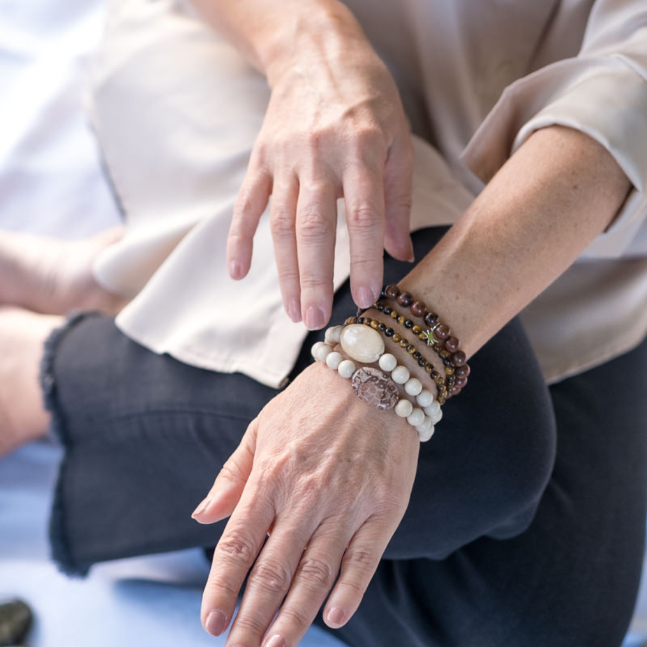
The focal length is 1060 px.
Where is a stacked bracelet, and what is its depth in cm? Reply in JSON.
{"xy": [378, 379], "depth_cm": 51.5}
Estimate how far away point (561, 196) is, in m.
0.561
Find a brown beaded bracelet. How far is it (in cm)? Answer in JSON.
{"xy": [431, 335], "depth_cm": 53.0}
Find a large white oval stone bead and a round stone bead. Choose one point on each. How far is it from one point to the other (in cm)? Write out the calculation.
Large white oval stone bead: pixel (362, 342), depth ~ 51.6 cm
Round stone bead: pixel (374, 387), depth ~ 51.4 cm
Gap in the image plane ~ 2.3 cm
Depth gap = 51.6 - 51.4 = 0.2 cm
Distance = sqrt(gap in the image plane**2 + depth gap**2) = sqrt(2.3**2 + 0.2**2) = 2.3 cm
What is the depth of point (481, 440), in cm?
57.4
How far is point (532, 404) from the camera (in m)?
0.587
